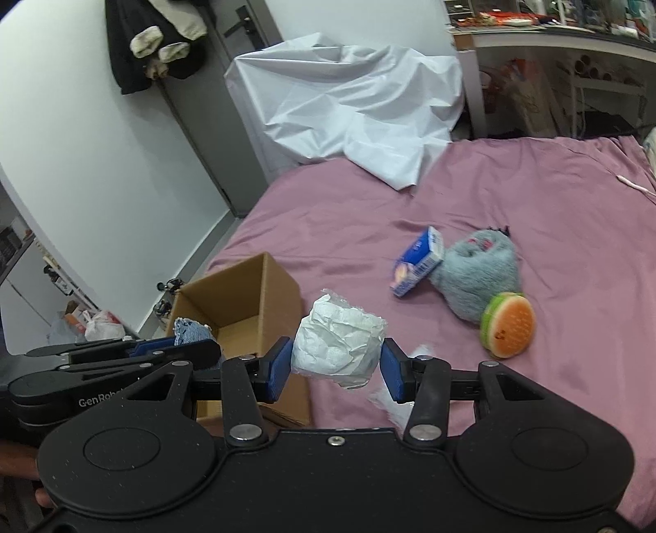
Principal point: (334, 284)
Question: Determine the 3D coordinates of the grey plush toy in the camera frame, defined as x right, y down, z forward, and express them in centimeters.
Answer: [12.4, -0.2, 25.0]

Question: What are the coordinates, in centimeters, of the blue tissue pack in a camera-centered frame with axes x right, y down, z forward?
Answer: [9.3, -1.8, 31.0]

